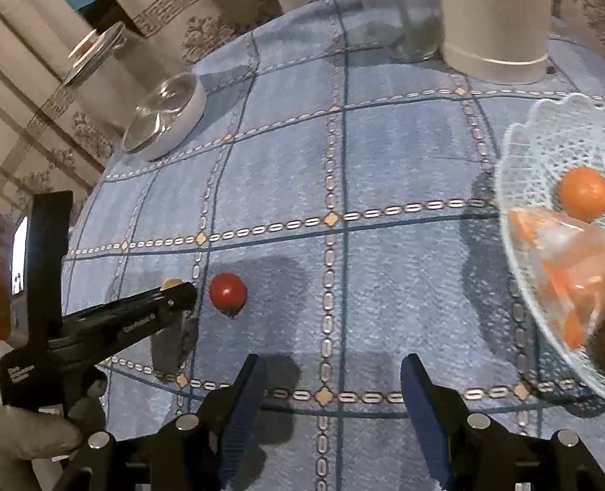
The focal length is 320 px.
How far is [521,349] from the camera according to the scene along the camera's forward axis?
0.149 m

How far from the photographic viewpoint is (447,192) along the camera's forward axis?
0.212 meters

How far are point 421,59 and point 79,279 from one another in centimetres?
50.5

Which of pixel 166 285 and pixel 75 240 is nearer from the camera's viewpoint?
pixel 166 285

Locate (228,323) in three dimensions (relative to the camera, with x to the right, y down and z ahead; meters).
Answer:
(-0.059, 0.060, 0.240)

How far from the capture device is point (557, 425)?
4.57 inches

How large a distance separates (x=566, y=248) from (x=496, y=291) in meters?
0.061

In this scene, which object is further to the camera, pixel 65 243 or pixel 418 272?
pixel 418 272

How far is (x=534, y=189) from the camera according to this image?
0.168 m

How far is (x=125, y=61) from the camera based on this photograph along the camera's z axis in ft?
1.032

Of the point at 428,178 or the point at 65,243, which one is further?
the point at 428,178

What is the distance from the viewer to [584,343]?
0.314 ft

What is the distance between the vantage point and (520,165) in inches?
6.33

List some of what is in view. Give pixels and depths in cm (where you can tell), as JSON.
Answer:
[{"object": "yellow fruit", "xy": [174, 283], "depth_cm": 25.7}, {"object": "white lace basket", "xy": [563, 117]}, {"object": "tomato", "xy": [228, 291], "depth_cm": 22.8}]

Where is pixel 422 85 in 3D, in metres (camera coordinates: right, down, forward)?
(0.115, -0.165, 0.271)

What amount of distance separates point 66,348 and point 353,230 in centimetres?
20.3

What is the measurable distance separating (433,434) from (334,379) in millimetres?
123

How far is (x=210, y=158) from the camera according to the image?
1.117 ft
